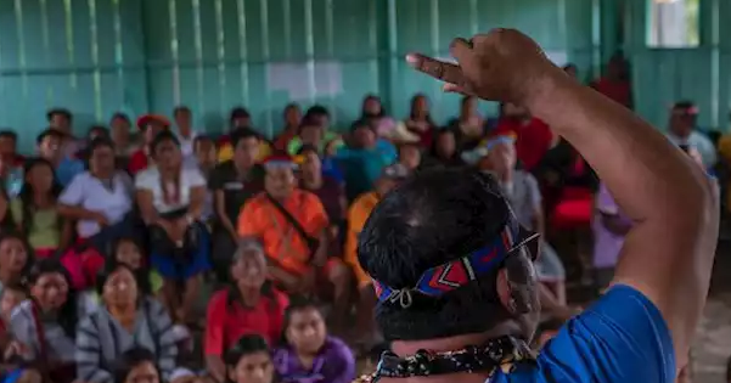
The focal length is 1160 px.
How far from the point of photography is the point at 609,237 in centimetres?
682

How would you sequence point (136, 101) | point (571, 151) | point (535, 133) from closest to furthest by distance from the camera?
point (571, 151)
point (535, 133)
point (136, 101)

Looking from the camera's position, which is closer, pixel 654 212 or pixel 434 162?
pixel 654 212

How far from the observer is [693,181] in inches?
50.1

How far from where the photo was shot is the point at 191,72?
481 inches

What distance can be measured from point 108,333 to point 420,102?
604 centimetres

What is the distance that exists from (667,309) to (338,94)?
11.4 meters

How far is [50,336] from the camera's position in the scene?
5.61 m

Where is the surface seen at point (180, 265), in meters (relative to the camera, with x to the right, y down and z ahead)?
(-1.04, 0.43, 6.82)

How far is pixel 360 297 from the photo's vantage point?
22.3ft

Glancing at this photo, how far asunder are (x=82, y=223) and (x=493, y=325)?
6123mm

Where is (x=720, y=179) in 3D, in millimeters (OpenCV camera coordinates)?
(2690, -100, 8603)

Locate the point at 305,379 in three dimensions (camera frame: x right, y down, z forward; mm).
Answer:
(-236, 757, 4713)

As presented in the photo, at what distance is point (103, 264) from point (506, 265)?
522 cm

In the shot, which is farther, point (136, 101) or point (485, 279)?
point (136, 101)

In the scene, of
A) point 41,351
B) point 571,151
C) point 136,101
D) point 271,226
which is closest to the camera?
point 41,351

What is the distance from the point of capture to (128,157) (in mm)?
9421

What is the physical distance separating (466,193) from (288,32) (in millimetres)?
11363

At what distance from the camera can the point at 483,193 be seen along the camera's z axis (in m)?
1.32

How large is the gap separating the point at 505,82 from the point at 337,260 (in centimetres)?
585

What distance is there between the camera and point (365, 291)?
21.6 feet

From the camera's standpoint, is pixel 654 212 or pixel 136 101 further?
pixel 136 101

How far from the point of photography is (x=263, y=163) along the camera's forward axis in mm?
7081
